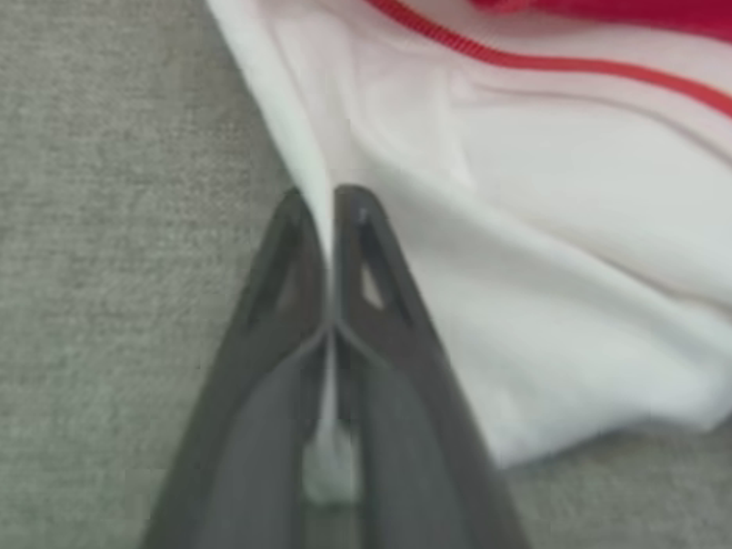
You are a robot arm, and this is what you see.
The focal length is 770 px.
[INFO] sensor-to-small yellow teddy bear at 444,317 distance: not in frame
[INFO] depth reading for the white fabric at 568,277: 9.4 centimetres
